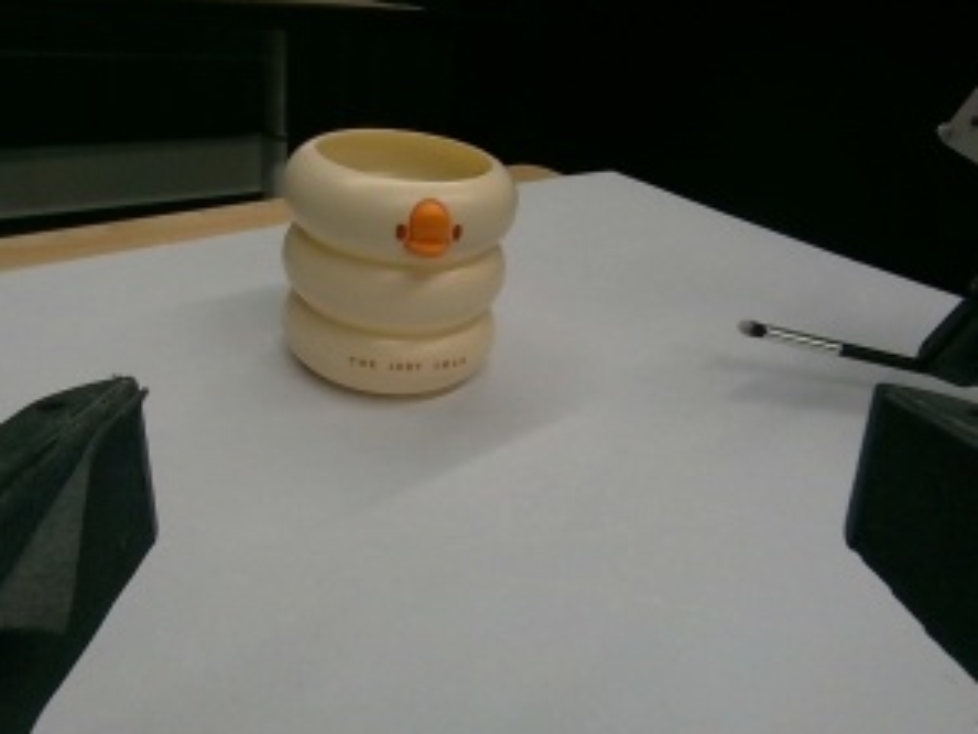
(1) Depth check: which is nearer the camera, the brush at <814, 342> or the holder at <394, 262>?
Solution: Looks like the holder.
